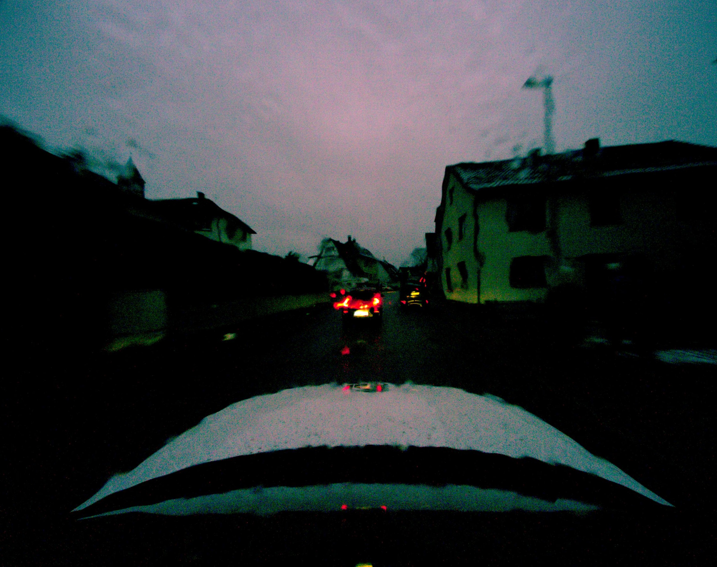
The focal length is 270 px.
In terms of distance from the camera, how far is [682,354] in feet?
15.8

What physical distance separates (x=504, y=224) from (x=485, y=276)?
2595 mm

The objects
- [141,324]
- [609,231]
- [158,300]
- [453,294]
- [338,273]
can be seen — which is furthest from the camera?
[338,273]

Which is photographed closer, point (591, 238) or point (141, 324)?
point (141, 324)

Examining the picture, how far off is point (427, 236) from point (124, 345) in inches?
1885

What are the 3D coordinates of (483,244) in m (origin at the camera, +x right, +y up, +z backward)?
(5.82, 1.82, -13.06)

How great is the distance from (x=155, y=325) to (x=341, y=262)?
4465cm

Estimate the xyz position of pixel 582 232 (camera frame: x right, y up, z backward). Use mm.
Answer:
(10002, 2235, -12232)

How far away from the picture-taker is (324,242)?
52235 mm

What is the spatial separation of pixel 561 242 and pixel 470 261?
3989 millimetres

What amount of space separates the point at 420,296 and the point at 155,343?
1323cm

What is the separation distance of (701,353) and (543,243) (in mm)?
8667

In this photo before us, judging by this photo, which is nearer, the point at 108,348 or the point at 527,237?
the point at 108,348

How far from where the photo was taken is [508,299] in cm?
1279

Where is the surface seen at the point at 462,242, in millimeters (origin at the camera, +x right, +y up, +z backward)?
(5568, 2205, -15090)

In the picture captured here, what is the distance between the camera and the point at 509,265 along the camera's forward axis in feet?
42.0

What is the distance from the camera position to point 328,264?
52.6 m

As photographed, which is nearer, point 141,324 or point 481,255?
point 141,324

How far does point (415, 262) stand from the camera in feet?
137

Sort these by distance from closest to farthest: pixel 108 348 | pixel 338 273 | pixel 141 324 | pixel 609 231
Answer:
pixel 108 348
pixel 141 324
pixel 609 231
pixel 338 273

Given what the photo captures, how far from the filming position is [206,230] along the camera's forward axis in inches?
1141

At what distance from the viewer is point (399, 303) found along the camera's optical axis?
1701 cm

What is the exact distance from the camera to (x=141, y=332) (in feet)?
22.3
